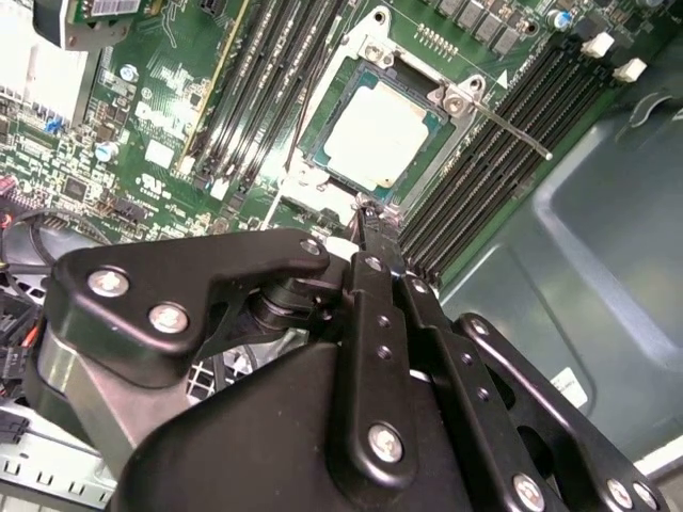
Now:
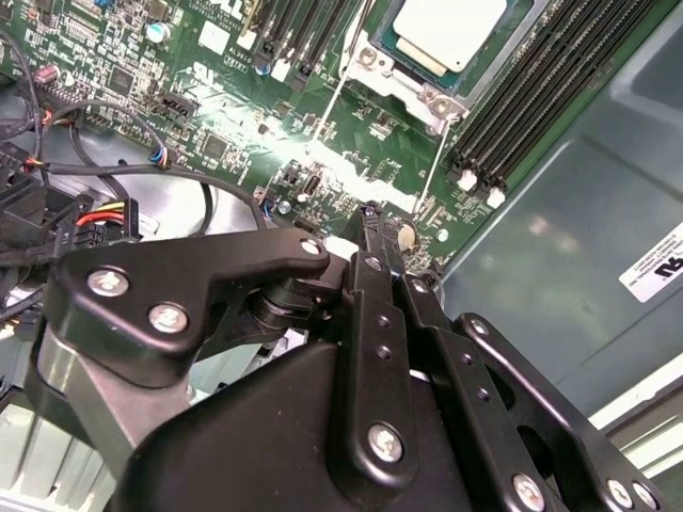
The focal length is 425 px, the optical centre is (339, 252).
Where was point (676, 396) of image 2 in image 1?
out of view
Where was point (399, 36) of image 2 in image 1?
[330, 157]
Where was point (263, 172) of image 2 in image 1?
hidden
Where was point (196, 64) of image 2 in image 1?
[145, 175]
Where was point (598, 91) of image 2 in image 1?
[521, 202]
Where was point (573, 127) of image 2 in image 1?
[502, 231]
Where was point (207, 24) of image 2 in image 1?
[152, 142]
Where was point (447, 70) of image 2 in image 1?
[378, 186]
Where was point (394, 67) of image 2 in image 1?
[328, 182]
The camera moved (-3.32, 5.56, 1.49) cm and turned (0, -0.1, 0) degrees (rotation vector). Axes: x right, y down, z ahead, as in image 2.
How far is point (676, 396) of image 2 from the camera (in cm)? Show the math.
Match in image 1: out of view, so can't triangulate
Depth ≈ 12.6 cm
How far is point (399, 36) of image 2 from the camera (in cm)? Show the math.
Match in image 1: (330, 157)
Lens distortion: small
With the camera's turn undone = (330, 157) rotated by (0, 0.1, 0) degrees = (331, 157)
Shift in y = 157 - 36 = 121 px
Pixels from centre = 157 - 252 = -95 px
Depth = (focal length * move down - pixels from centre * move ahead) / shift = (425 * 5.56 - (-95) * 1.49) / 121 = (2363 - (-141.55)) / 121 = 2504.55 / 121 = 20.7 cm
